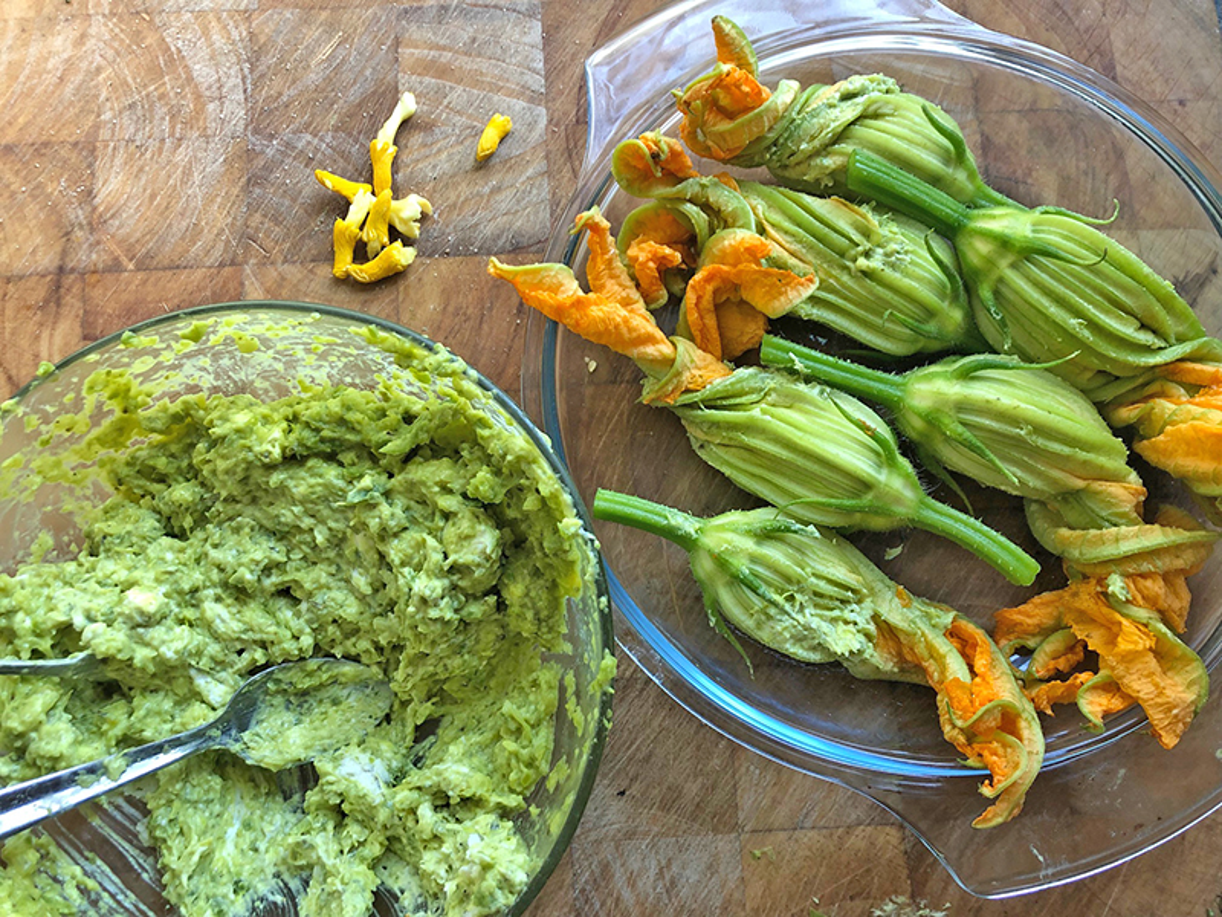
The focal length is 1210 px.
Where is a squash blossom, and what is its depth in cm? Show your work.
Pixel: (755, 407)
Opposite edges: (494, 260), (1030, 581)
Size in the image = sqrt((1030 - 494)^2 + (581 - 260)^2) = 625 px
Real size: about 17.5 cm
Distance from the camera = focal length * real size / size in the image = 1210 * 17.5 / 625 = 33.9 cm
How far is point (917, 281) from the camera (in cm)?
34.1
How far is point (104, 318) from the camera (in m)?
0.368
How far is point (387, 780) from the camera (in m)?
0.323
